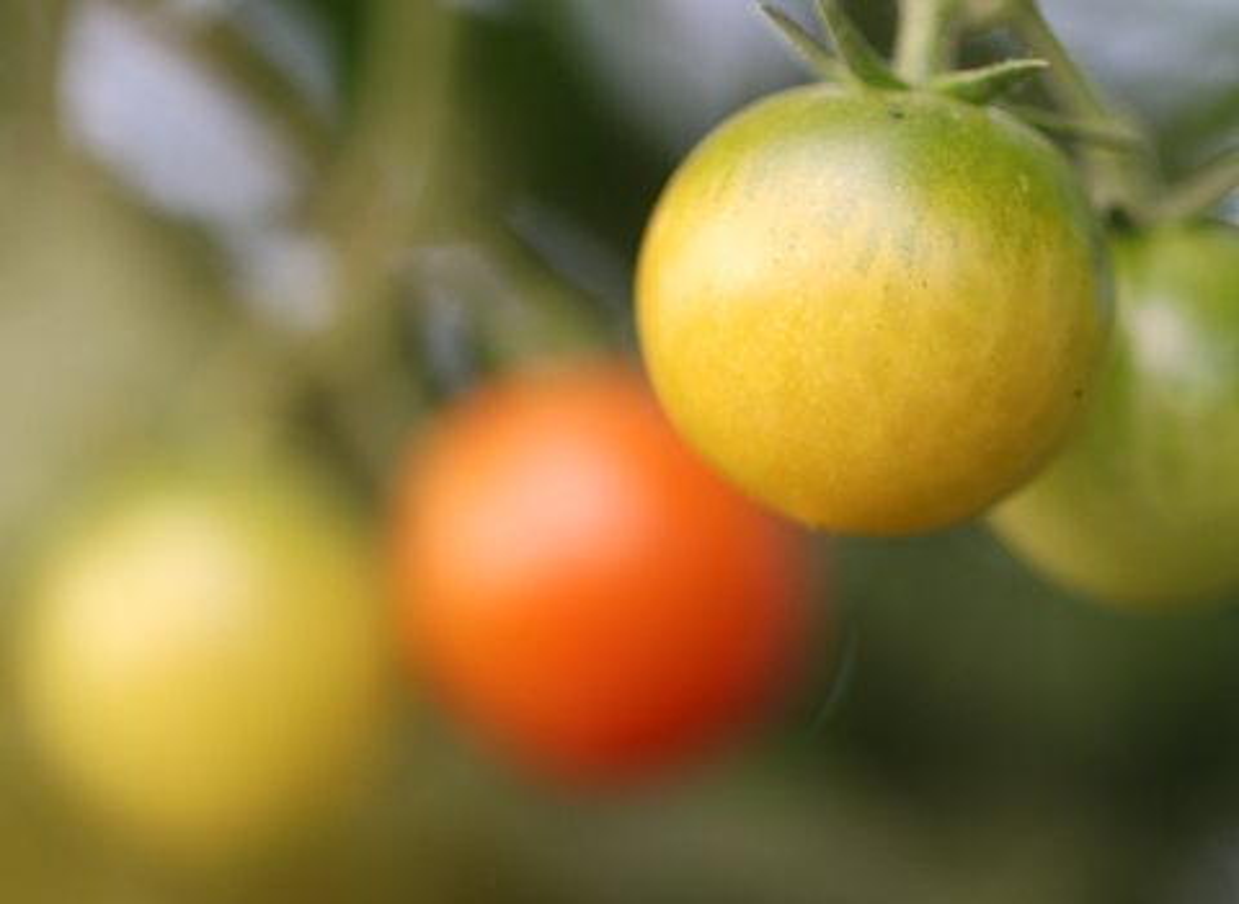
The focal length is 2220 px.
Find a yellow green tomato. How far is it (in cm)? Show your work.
Location: (876, 303)
Edge pixels: (638, 277), (1108, 329)
Span in pixels = √((1108 - 638)² + (329 - 277)²) = 473 px
Physical span ≈ 2.7 cm
Depth = focal length × physical span / span in pixels = 2220 × 2.7 / 473 = 12.7 cm
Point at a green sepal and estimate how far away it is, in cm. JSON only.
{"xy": [1075, 127], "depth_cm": 13.6}
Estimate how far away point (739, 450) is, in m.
0.132
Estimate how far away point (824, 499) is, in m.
0.132
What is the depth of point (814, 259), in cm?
12.7
